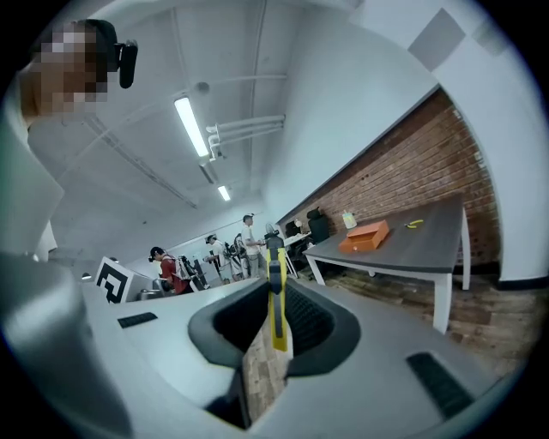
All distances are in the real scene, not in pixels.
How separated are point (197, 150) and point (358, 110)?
2.347 meters

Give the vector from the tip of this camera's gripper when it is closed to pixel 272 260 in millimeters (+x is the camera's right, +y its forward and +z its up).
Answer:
(4, 4, 15)

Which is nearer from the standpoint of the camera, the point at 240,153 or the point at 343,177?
the point at 343,177

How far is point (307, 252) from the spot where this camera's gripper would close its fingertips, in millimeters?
1180

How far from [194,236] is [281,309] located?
5627mm

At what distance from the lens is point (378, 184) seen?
3.674ft

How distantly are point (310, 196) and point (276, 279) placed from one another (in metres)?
2.475

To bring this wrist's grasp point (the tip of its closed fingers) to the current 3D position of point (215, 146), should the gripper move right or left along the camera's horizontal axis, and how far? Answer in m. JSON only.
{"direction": "left", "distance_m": 0.976}

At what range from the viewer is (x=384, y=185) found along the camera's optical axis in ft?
3.467

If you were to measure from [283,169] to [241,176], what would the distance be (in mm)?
1788

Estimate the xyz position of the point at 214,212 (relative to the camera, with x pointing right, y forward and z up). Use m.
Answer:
(-2.462, 4.976, 0.192)

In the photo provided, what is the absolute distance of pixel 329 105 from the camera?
1.081 metres

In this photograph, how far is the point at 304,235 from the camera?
2.645m

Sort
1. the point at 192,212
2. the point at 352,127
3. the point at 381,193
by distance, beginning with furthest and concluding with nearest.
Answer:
1. the point at 192,212
2. the point at 381,193
3. the point at 352,127

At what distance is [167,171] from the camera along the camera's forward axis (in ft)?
8.221

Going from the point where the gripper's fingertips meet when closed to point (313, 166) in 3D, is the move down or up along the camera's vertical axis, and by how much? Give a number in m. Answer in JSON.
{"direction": "up", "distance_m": 0.808}

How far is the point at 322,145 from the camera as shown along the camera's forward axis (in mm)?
1482

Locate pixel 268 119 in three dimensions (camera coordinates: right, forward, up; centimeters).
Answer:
(-11.9, 182.4, 159.8)

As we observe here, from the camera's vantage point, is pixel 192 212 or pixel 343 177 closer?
pixel 343 177

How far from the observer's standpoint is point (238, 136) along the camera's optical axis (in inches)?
77.61

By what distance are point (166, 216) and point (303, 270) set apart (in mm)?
5427

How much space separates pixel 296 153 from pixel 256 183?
2.885 meters

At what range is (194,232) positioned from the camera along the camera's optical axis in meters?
4.670

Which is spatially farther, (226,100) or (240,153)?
(240,153)

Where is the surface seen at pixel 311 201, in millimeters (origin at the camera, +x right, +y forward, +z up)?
(715, 2468, 295)

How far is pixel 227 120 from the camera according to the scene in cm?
203.6

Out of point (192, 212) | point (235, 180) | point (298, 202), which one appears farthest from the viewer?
point (192, 212)
